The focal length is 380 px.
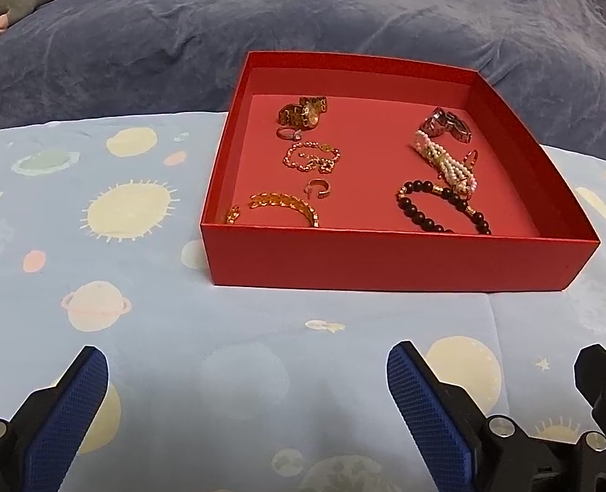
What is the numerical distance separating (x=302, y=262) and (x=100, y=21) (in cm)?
80.5

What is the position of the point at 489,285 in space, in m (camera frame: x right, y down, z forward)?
(0.116, 0.024, 0.214)

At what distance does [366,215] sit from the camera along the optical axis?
259 mm

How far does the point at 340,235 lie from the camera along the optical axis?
0.180m

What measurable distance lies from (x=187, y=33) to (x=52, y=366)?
2.353 ft

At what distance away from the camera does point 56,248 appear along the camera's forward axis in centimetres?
21.9

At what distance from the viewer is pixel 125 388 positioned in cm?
16.5

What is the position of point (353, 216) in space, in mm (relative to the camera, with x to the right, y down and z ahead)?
(34, -20, 257)

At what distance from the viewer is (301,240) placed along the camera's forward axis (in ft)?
0.598

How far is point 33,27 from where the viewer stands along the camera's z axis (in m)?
0.638

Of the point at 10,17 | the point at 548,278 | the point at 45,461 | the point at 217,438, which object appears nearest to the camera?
the point at 45,461

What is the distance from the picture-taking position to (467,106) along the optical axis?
36.7 centimetres

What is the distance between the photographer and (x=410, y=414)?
0.091m

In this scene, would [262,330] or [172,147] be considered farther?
[172,147]

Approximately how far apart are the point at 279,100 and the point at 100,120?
0.184 meters

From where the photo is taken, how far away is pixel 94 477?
13.2 cm

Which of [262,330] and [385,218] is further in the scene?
[385,218]

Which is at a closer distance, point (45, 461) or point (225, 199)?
point (45, 461)

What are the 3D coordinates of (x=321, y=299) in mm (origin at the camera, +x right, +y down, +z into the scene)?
(11, 30, 211)

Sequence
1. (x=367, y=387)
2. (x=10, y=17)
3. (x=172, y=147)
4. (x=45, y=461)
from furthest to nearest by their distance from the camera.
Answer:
1. (x=10, y=17)
2. (x=172, y=147)
3. (x=367, y=387)
4. (x=45, y=461)

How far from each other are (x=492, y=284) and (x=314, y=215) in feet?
0.402

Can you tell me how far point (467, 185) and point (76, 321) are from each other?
11.46 inches

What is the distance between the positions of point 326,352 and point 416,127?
24.4cm
